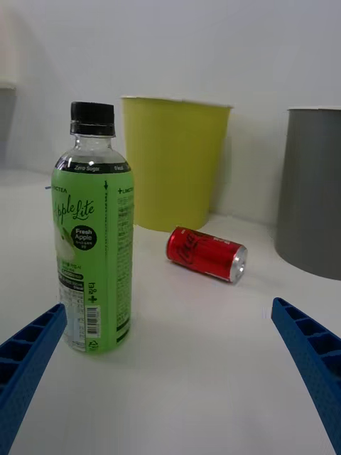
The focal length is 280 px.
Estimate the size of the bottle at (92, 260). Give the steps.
Physical size: about 20.7 cm
Opposite edges: (92, 103), (92, 352)
Size in the image = 352 - 103 = 249 px
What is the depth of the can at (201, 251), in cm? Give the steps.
Physical size: about 11.3 cm
Opposite edges: (168, 241), (245, 266)
Size in the image = sqrt((245 - 168)^2 + (266 - 241)^2) = 81 px
Depth = focal length * physical size / size in the image = 280 * 11.3 / 81 = 39.1 cm
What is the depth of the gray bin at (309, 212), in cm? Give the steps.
Physical size: about 23.2 cm
Opposite edges: (307, 108), (307, 271)
Size in the image = 271 - 108 = 163 px
Depth = focal length * physical size / size in the image = 280 * 23.2 / 163 = 39.9 cm
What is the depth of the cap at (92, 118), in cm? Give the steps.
Physical size: about 3.0 cm
Opposite edges: (71, 118), (114, 119)
Size in the image = sqrt((114 - 71)^2 + (119 - 118)^2) = 43 px
Depth = focal length * physical size / size in the image = 280 * 3.0 / 43 = 19.5 cm
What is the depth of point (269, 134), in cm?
54.9
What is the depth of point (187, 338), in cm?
27.8
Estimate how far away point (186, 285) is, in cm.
36.6
